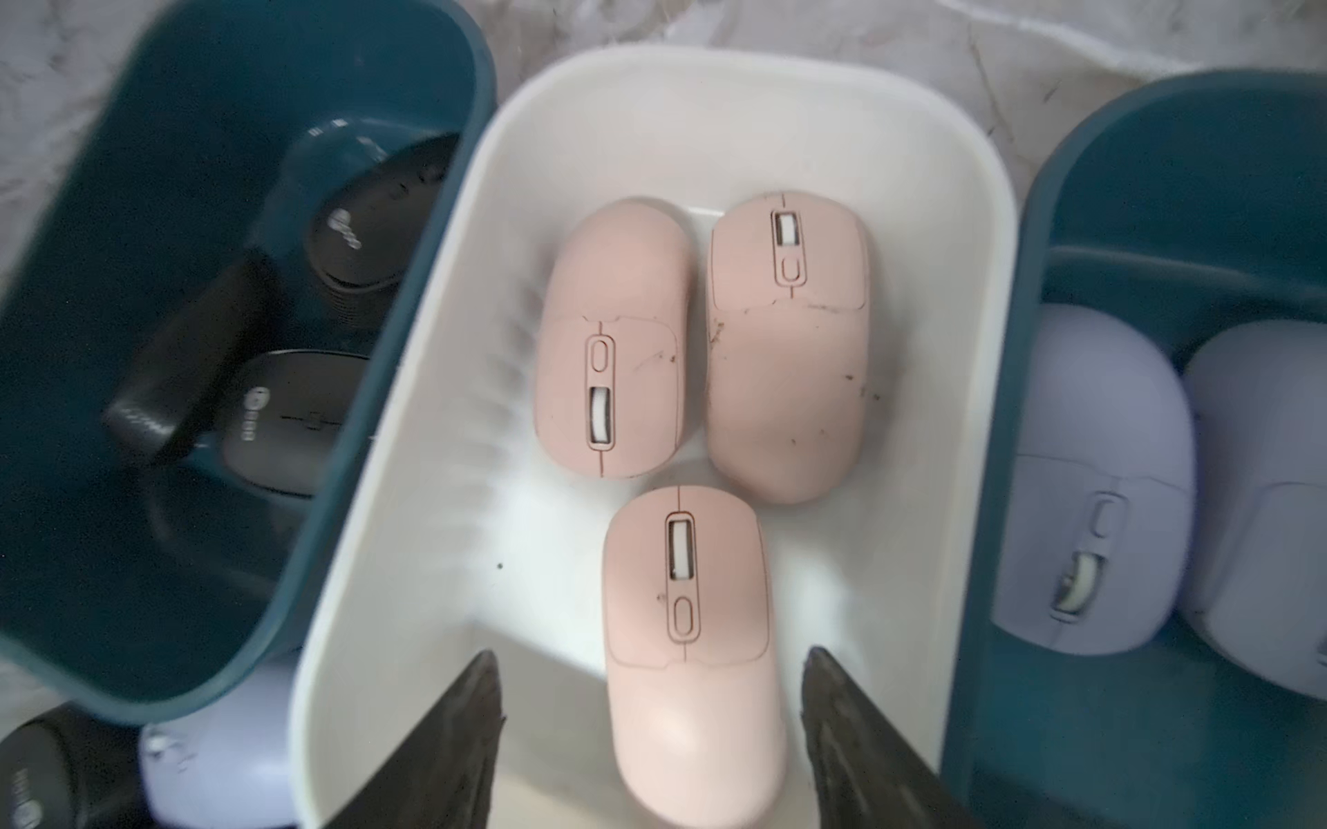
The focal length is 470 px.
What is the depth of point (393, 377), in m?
0.144
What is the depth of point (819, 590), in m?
0.169
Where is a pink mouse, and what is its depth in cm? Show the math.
Location: (688, 620)
Endpoints: (607, 667), (774, 649)
Span in pixels = √((774 − 607)² + (667 − 649)²) = 168 px
True span ≈ 5.3 cm
Distance from the camera = focal length × true span ÷ span in pixels = 470 × 5.3 ÷ 168 = 14.8 cm
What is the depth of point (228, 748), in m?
0.158
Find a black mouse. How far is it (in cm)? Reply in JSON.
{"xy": [287, 398], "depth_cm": 18.4}
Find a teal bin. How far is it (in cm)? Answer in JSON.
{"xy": [163, 571], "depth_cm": 19.7}
